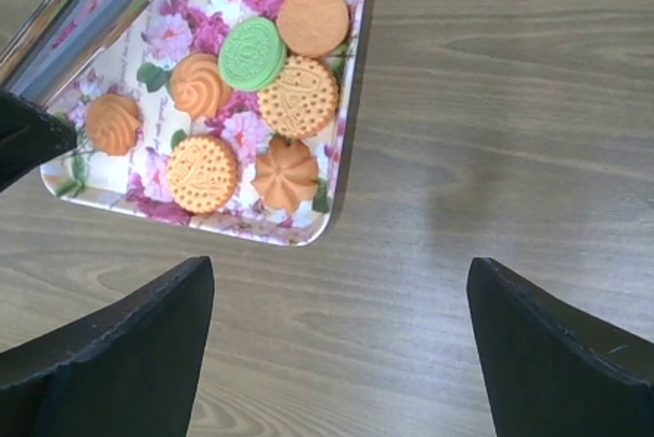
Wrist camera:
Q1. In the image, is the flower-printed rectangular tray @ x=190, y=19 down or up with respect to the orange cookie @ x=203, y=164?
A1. up

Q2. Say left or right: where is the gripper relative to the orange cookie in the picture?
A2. right

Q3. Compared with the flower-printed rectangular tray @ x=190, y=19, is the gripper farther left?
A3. No

